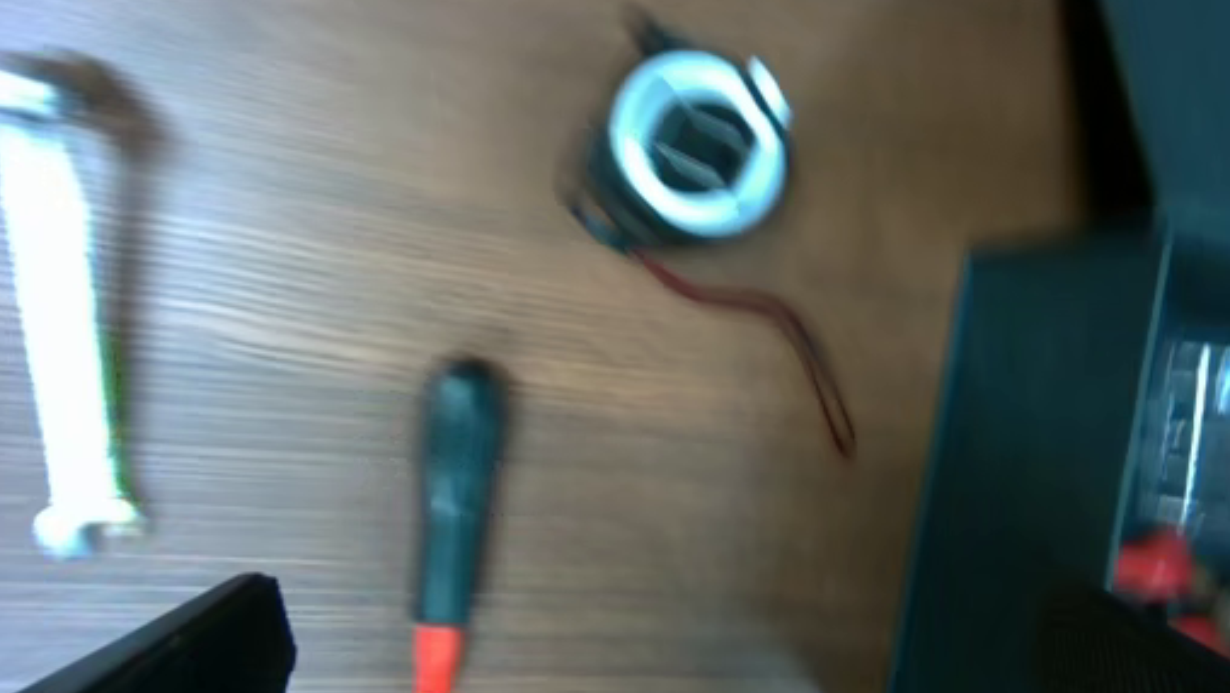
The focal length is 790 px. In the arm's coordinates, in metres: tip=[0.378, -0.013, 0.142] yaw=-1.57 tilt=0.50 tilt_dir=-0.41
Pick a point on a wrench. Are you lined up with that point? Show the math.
Wrench: pixel (25, 93)
Where the gripper would land: (554, 442)
Offset right in the image ≈ -0.128 m
Offset up in the image ≈ 0.087 m
Image right, in the arm's axes = (cos(yaw), sin(yaw)) = (cos(-1.57), sin(-1.57)) = (0.001, -1.000)
Image up, in the arm's axes = (-sin(yaw), cos(yaw)) = (1.000, 0.001)
Move = offset right · image right + offset up · image up = -0.128 · (0.001, -1.000) + 0.087 · (1.000, 0.001) = (0.087, 0.128) m
New position = tip + move = (0.378, -0.013) + (0.087, 0.128) = (0.465, 0.115) m
Length of the move = √(0.087² + 0.128²) = 0.155 m
Lined up (within 0.02 m)? 0.155 ≥ 0.02, so no
